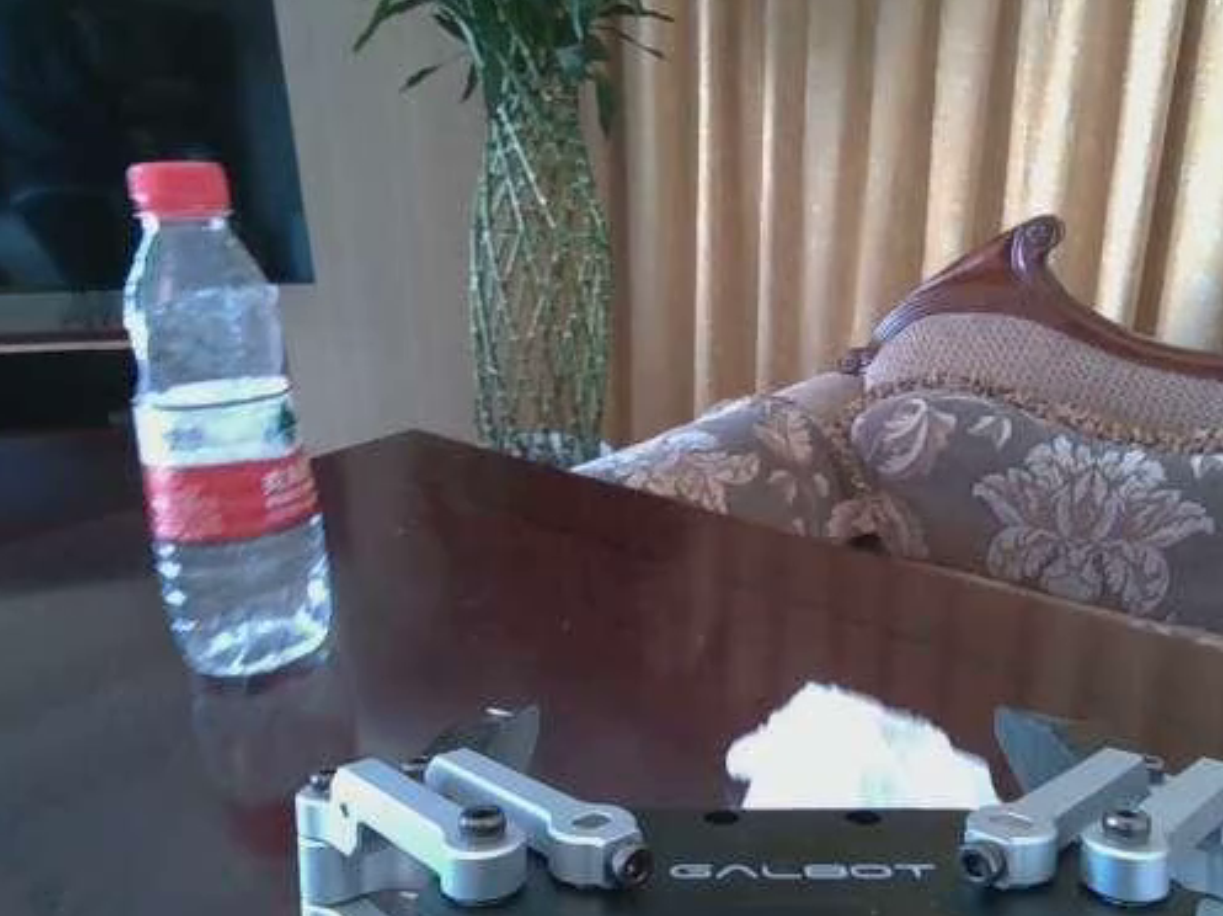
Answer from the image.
- How far away from the viewer does the bottle sit? Give it in cm.
= 38.2
- What's the end-to-end length of the bottle? Give it in cm.
= 20.7
